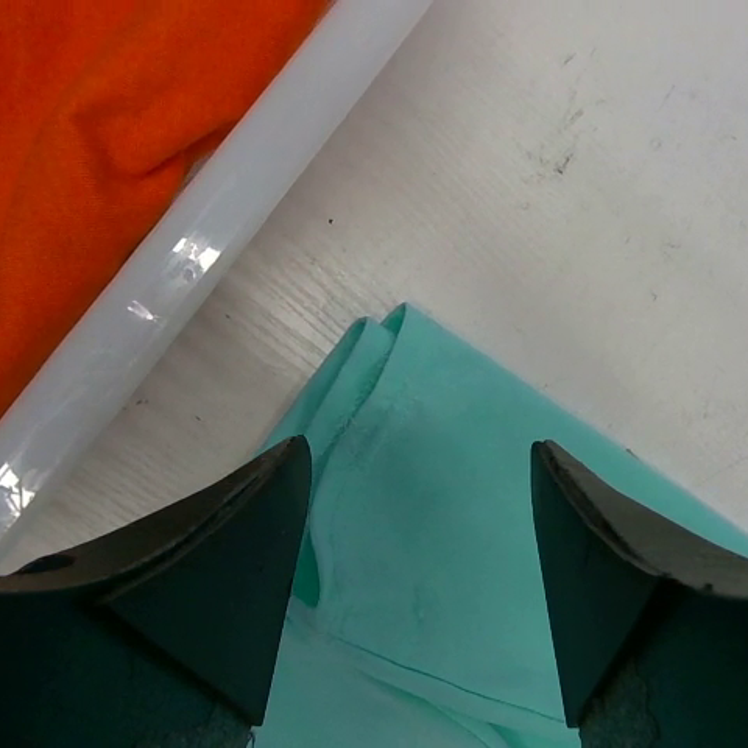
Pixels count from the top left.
Does going left move the gripper toward the orange cloth @ (83, 105)? True or false?
Answer:
True.
If the robot picked up the orange cloth @ (83, 105), would it need to carry it left or right to reach the teal cloth @ (416, 645)?
Answer:
Right.
From the teal cloth @ (416, 645), which vertical direction in the image leads to the orange cloth @ (83, 105)? Say up or down.
Answer:
Up.
Hey, if I nudge the gripper 7 cm forward, are the fingertips going to end up short of the orange cloth @ (83, 105)? True or false?
Answer:
False.
